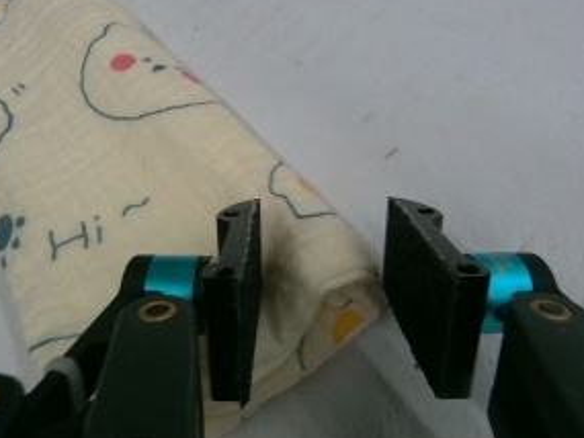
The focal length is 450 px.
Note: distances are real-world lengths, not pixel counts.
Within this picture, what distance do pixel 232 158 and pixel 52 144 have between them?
73mm

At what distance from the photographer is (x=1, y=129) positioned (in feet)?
0.525

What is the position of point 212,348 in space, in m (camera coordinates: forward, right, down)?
(0.071, -0.013, 0.021)

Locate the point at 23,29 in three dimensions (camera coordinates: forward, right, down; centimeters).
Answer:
(18.1, -11.2, -7.9)

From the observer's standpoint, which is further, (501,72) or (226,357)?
(501,72)

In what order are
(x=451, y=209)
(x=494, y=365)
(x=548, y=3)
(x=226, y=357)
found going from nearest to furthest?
1. (x=226, y=357)
2. (x=494, y=365)
3. (x=451, y=209)
4. (x=548, y=3)

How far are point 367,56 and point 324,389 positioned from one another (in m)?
0.104

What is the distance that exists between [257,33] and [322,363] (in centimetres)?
12.1

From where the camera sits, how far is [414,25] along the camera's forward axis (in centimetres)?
14.7

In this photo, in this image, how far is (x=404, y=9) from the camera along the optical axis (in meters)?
0.152

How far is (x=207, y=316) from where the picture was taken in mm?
70

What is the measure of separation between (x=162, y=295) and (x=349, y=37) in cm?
11.7

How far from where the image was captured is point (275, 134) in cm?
13.9

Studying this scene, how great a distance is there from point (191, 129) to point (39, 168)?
5.5cm

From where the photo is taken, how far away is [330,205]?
0.391ft

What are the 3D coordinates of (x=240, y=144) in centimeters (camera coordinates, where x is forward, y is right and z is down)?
(12.7, -1.5, -2.1)

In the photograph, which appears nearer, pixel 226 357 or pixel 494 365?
pixel 226 357

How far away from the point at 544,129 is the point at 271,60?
0.088 metres

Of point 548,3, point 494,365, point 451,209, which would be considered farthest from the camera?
point 548,3

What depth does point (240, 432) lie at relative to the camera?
4.01 inches

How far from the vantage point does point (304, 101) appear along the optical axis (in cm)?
14.3

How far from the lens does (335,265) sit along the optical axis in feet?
0.309

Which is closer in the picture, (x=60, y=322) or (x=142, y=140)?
(x=60, y=322)
